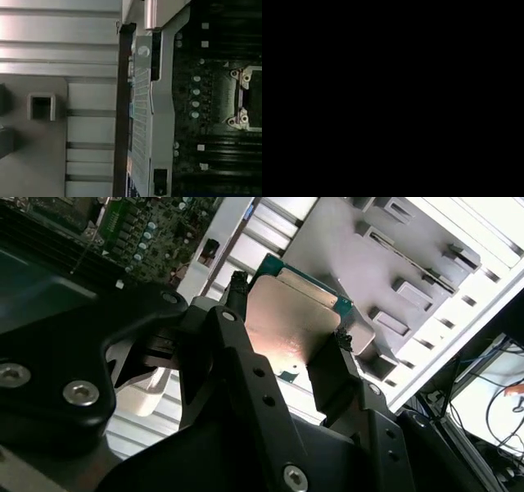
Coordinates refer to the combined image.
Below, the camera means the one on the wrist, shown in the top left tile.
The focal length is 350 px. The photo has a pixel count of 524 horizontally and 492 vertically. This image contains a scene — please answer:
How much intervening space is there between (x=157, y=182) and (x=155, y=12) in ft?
0.403

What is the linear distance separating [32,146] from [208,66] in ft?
0.741

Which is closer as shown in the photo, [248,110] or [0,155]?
[0,155]

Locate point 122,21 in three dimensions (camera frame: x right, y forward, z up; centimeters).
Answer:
(-1.1, 37.9, 8.2)

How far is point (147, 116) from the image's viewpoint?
26.8cm

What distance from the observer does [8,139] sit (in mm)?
374

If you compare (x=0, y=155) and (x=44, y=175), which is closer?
(x=0, y=155)

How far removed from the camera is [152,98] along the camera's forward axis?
0.262 m

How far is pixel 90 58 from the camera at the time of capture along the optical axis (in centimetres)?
41.7

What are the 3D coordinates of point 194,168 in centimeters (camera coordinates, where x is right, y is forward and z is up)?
(7.3, 40.7, -8.2)

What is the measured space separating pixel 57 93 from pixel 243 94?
215 millimetres

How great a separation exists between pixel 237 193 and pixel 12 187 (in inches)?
10.44

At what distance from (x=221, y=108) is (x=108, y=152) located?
5.56 inches

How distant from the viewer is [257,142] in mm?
416

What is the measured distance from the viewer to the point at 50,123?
0.404 meters

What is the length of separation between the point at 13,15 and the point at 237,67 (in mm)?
270

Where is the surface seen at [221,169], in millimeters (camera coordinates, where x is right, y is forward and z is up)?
(104, 410, -83)

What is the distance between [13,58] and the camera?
0.406 meters

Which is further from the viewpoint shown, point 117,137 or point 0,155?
point 117,137

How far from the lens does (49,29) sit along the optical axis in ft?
1.350

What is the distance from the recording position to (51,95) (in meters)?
0.366
